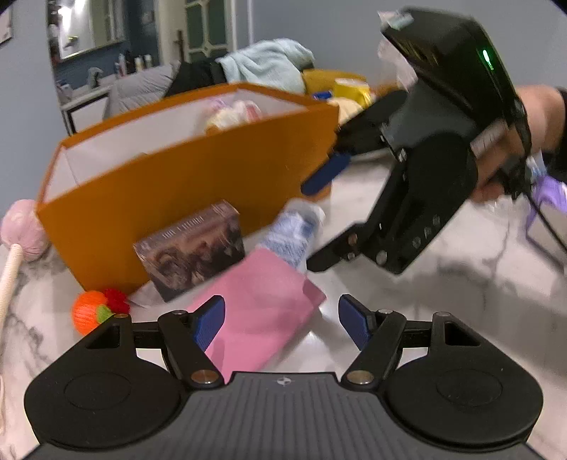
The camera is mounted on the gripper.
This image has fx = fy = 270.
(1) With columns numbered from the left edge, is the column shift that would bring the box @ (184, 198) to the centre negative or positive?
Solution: positive
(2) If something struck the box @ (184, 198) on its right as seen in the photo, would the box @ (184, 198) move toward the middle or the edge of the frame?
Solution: the edge
